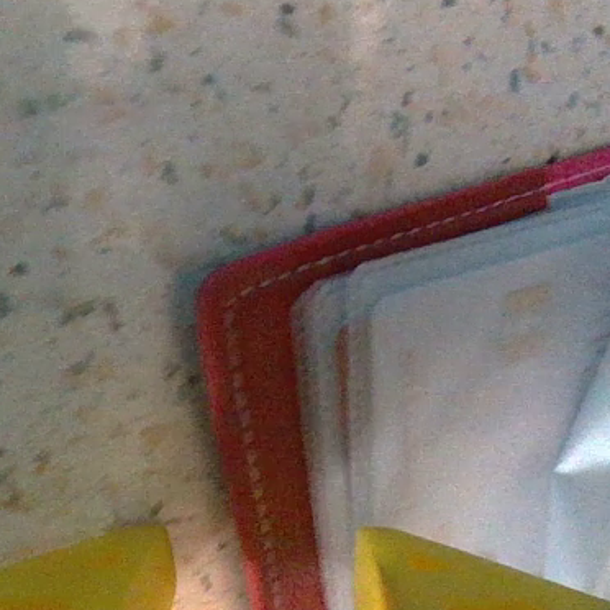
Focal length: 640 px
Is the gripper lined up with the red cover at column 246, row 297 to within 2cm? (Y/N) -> N
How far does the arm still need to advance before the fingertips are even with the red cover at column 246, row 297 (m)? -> About 0.006m
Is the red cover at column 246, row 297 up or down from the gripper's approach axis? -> Up
